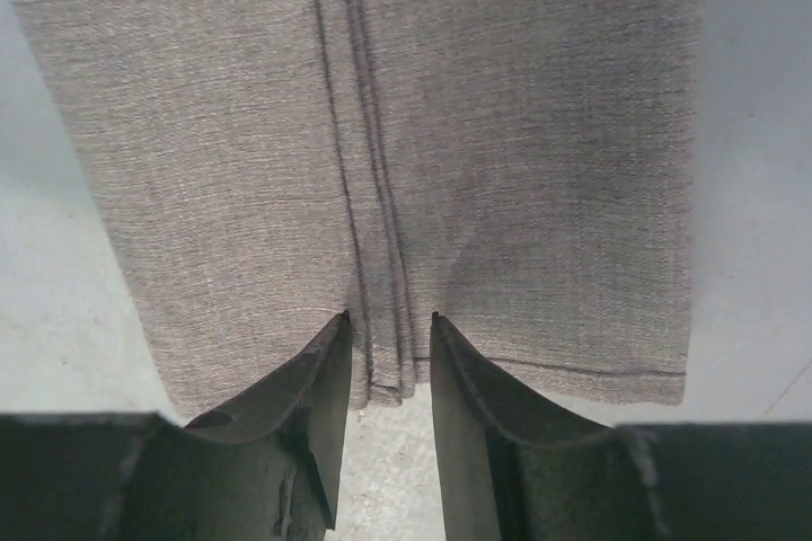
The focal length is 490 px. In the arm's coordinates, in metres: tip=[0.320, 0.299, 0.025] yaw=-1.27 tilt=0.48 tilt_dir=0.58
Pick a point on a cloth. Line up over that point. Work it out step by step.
Cloth: pixel (395, 160)
Going straight down, the gripper lands at: (391, 316)
Gap right in the image ≈ 0.002 m
Gap up in the image ≈ 0.049 m
Image right, in the arm's axes = (cos(yaw), sin(yaw)) = (cos(-1.27), sin(-1.27)) = (0.296, -0.955)
Image up, in the arm's axes = (-sin(yaw), cos(yaw)) = (0.955, 0.296)
Move = gap right · image right + gap up · image up = 0.002 · (0.296, -0.955) + 0.049 · (0.955, 0.296) = (0.047, 0.013) m
New position = tip + move = (0.320, 0.299) + (0.047, 0.013) = (0.367, 0.312) m
Distance to move = √(0.047² + 0.013²) = 0.049 m
Lined up to begin with (within 0.02 m)? 0.049 ≥ 0.02, so no
